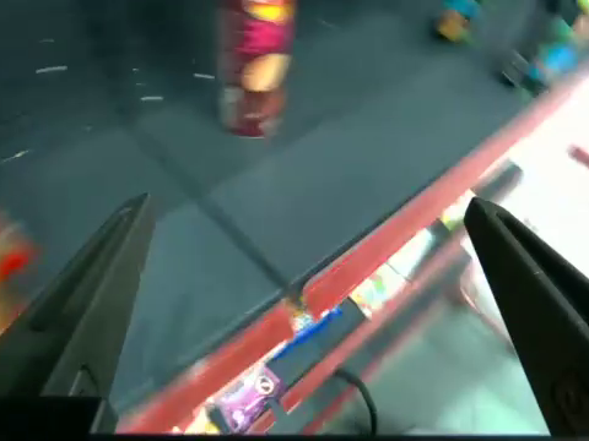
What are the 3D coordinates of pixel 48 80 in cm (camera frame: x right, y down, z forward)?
(-23.3, -13.3, 37.3)

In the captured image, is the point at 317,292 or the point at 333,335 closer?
the point at 317,292

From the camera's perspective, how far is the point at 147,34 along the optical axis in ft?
1.37

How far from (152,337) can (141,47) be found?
302 mm

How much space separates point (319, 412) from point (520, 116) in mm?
867

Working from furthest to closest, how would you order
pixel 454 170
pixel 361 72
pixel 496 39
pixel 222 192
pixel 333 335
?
1. pixel 333 335
2. pixel 496 39
3. pixel 361 72
4. pixel 454 170
5. pixel 222 192

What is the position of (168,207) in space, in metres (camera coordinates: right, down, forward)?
(-0.123, -0.012, 0.387)

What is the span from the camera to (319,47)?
0.58m

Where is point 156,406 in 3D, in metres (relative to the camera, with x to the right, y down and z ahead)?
(-0.099, 0.134, 0.281)

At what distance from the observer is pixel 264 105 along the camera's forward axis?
0.42 m

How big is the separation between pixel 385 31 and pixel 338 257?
42.3 cm

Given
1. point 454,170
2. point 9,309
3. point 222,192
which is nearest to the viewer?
point 9,309

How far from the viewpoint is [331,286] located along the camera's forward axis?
0.36m

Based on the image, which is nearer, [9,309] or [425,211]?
[9,309]

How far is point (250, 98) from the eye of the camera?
410 mm

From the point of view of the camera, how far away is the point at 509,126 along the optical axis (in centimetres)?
50.2

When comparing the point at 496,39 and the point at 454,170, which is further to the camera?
the point at 496,39

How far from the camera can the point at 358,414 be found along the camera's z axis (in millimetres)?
1094

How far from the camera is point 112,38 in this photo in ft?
1.29

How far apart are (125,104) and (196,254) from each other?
0.21 metres

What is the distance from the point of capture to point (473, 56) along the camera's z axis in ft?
1.95

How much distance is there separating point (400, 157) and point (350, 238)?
131 millimetres

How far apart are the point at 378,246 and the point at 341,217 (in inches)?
1.81
